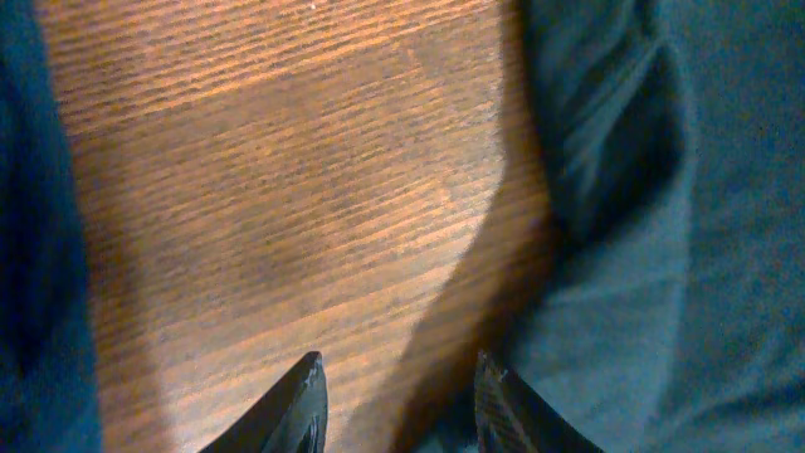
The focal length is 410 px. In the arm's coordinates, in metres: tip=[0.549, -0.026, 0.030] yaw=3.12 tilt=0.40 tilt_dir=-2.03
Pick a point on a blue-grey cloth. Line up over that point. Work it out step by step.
Blue-grey cloth: pixel (655, 345)
Where the gripper would land: (380, 322)
Error right in the image ≈ 0.086 m
Error up in the image ≈ -0.006 m
Image right, in the arm's axes = (cos(yaw), sin(yaw)) = (cos(3.12), sin(3.12)) = (-1.000, 0.022)
Image up, in the arm's axes = (-sin(yaw), cos(yaw)) = (-0.022, -1.000)
Move = error right · image right + error up · image up = 0.086 · (-1.000, 0.022) + (-0.006) · (-0.022, -1.000) = (-0.086, 0.008) m
New position = tip + move = (0.549, -0.026) + (-0.086, 0.008) = (0.463, -0.018) m
Distance to move = √((-0.086)² + 0.008²) = 0.086 m
Lined up already (within 0.02 m)? 0.086 ≥ 0.02, so no
